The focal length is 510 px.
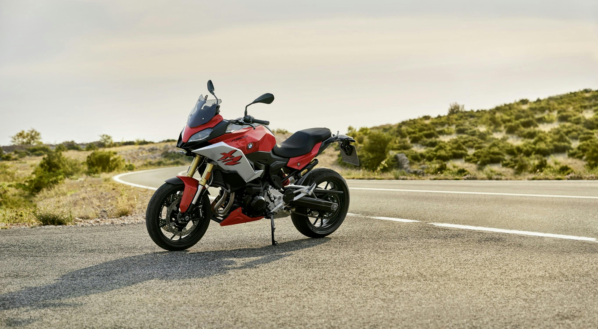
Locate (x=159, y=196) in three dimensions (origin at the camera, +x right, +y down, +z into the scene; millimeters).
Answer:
(-1518, 352, 5512)

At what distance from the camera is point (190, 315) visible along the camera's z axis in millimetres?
3629

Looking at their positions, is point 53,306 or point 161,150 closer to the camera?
point 53,306

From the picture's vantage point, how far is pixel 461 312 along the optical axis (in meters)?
3.61

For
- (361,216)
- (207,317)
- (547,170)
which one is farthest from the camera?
(547,170)

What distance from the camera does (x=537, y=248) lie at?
577 centimetres

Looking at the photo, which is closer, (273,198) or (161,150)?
(273,198)

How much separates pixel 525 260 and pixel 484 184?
10.2 m

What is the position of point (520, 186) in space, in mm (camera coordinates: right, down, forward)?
(6162, 607, 14109)

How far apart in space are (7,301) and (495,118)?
163 ft

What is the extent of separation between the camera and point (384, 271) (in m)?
4.77

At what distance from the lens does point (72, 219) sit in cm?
904

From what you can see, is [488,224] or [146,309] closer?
[146,309]

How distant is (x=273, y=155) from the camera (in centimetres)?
627

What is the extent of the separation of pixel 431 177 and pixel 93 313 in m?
17.7

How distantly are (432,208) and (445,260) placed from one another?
15.1 feet

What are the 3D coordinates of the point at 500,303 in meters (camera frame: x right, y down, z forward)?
(1.50, 1.04, 3.78)

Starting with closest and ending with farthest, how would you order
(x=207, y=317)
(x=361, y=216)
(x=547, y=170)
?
1. (x=207, y=317)
2. (x=361, y=216)
3. (x=547, y=170)

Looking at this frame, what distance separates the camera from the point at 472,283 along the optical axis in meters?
4.34

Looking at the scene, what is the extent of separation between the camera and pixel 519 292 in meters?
4.04

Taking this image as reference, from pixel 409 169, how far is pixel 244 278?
24.6 m

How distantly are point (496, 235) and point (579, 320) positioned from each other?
335 centimetres

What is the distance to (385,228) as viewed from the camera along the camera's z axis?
730cm
